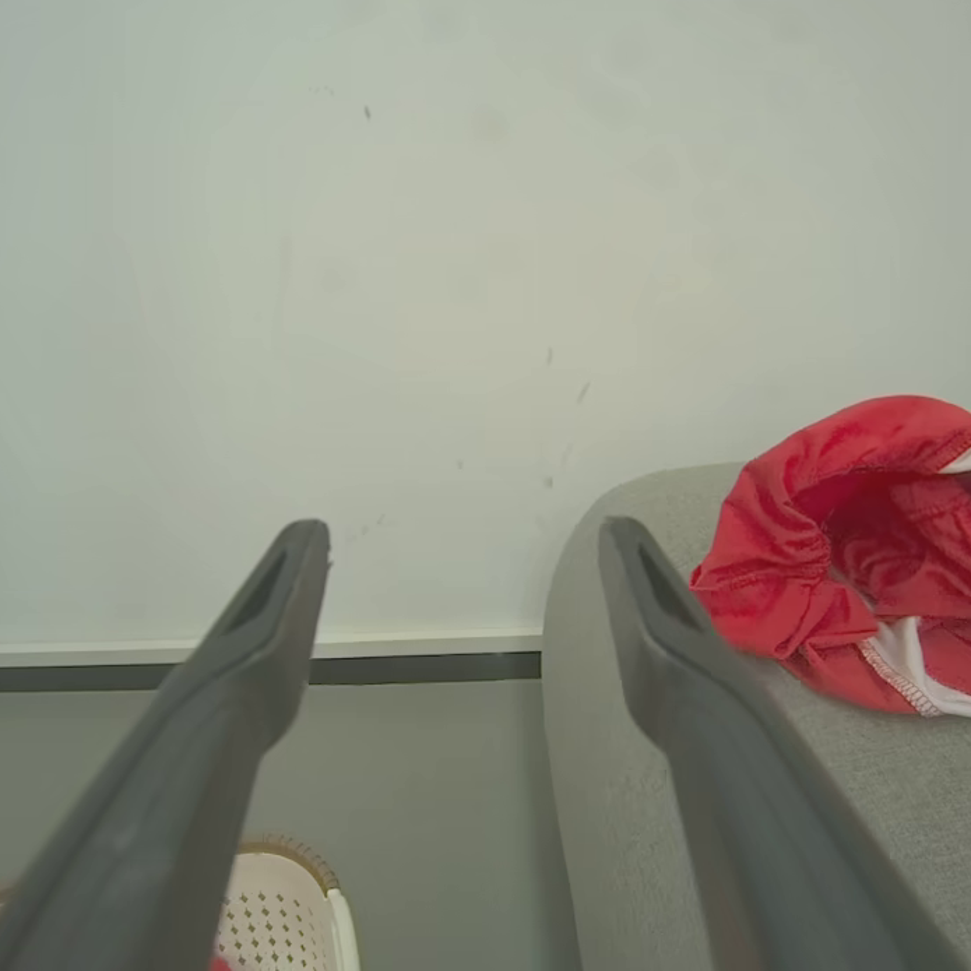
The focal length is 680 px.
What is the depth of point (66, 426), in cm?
65.2
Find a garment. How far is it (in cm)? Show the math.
Pixel: (894, 574)
Opposite edges: (905, 712), (920, 396)
Apparent span = √((920 - 905)² + (712 - 396)²) = 316 px
Real span ≈ 13.4 cm
Depth = focal length · real span / apparent span = 680 · 13.4 / 316 = 28.8 cm
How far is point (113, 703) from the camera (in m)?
0.785
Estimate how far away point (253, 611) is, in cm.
9.7
